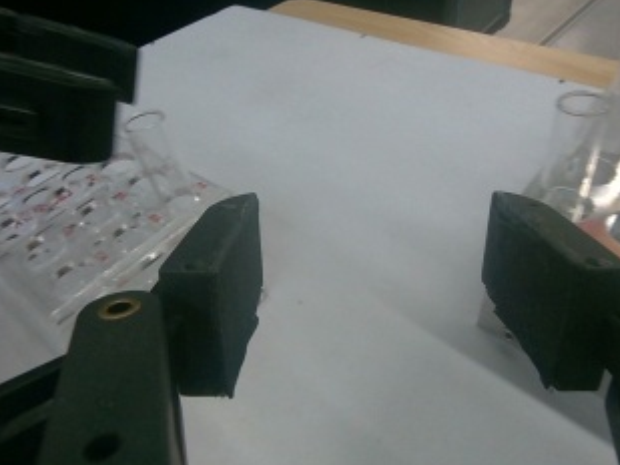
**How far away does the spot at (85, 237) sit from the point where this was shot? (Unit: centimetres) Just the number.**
17.7

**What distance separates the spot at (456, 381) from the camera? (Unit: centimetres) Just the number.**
18.5

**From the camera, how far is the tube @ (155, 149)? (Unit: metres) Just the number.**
0.168

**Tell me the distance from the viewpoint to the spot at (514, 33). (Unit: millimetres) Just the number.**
1975

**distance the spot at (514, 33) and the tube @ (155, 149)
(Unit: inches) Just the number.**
89.3

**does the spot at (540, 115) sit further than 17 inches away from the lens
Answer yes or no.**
no

